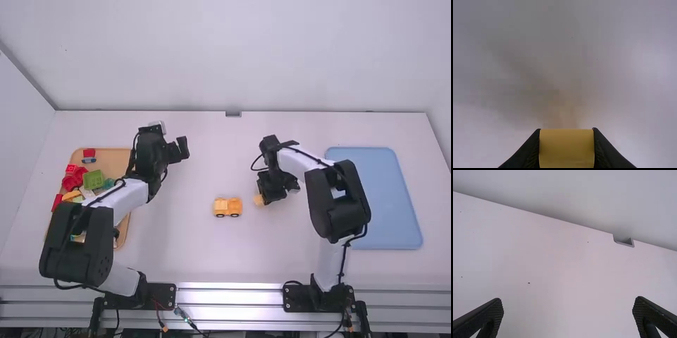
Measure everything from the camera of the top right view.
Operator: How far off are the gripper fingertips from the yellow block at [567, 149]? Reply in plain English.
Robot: The distance from the fingertips to the yellow block at [567, 149] is 0.6in.
